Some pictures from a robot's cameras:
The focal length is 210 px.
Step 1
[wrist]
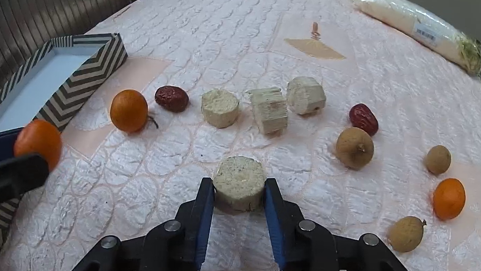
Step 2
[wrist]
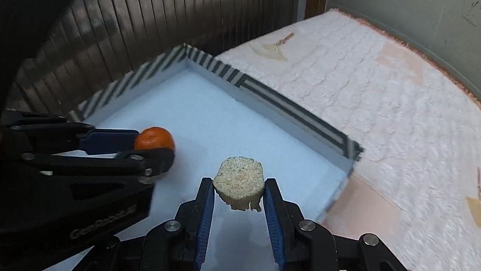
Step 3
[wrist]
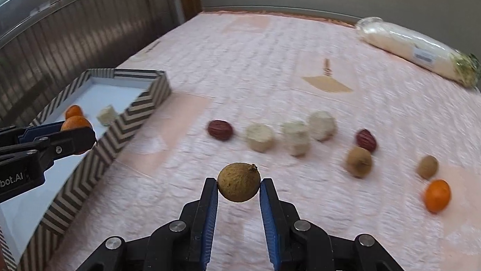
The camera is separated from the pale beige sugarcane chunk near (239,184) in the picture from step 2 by 11.3 cm.
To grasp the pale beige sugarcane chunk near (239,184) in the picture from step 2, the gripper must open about 2.9 cm.
